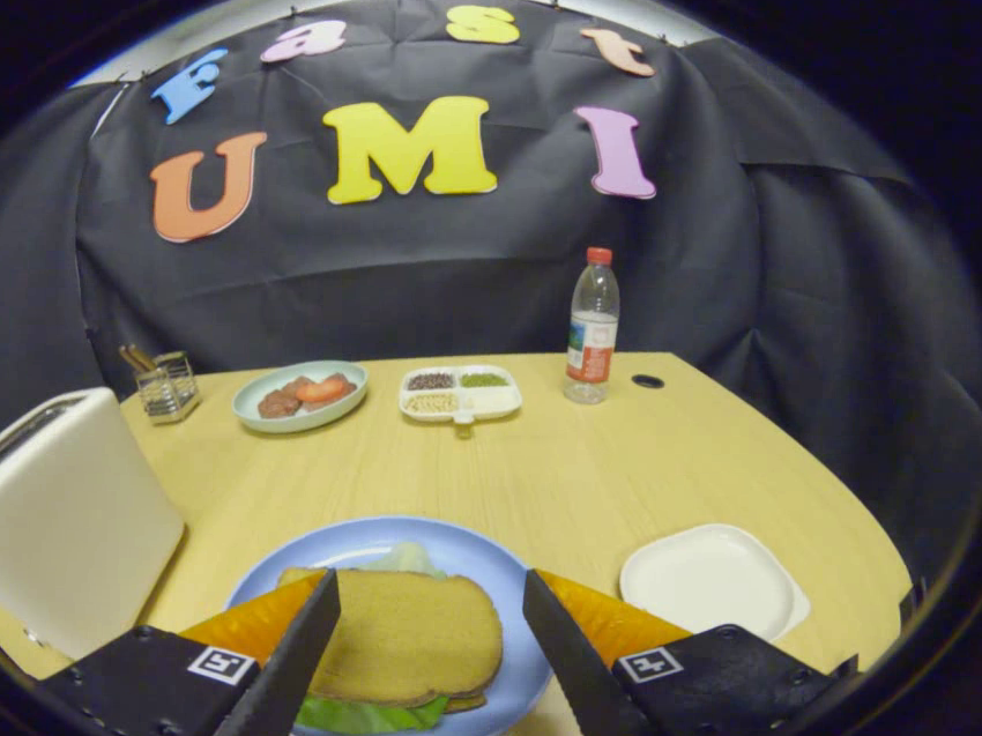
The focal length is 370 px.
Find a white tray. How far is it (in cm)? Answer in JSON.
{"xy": [483, 403], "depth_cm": 47.4}
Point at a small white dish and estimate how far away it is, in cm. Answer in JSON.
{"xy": [303, 421], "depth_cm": 42.7}
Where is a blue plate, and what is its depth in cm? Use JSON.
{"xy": [355, 542], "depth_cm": 26.2}
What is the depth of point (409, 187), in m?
0.62
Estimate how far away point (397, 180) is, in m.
0.61
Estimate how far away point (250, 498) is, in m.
0.33
